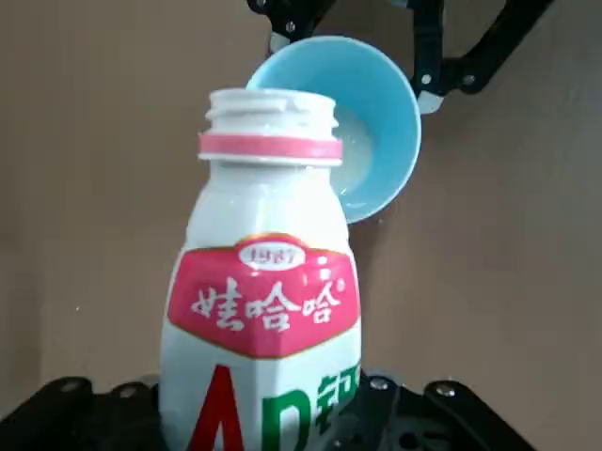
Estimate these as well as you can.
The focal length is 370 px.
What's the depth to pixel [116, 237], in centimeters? 24.4 centimeters
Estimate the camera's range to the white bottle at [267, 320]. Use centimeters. 8.5 centimeters
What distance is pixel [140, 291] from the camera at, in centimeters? 24.7 centimeters
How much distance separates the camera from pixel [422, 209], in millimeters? 234 millimeters
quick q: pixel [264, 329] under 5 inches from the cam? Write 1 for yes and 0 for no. 1
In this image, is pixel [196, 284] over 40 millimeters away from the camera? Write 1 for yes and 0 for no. 1
